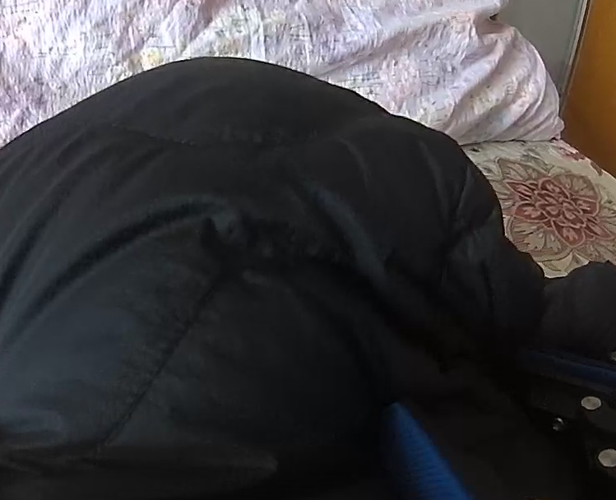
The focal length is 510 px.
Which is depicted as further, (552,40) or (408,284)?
(552,40)

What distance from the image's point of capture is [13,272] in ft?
0.29

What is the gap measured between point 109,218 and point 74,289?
16mm

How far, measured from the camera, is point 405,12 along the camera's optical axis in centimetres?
33.8

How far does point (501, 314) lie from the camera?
0.15m

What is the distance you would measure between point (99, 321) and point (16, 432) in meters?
0.03

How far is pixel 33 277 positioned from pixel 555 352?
0.506 feet

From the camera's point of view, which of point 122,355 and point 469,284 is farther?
point 469,284

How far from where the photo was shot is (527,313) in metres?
0.16

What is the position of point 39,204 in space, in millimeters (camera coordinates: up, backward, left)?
(10, -94, 55)

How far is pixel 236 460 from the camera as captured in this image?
0.09 m

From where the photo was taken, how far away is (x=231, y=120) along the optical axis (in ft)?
0.37

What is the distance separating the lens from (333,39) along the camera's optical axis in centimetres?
31.1

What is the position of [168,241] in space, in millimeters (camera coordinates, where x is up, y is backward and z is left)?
(2, -93, 26)

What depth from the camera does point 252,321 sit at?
9.3 cm

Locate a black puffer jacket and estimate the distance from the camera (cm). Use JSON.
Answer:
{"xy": [174, 312], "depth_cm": 8.8}

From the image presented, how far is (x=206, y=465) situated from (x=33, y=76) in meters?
0.26
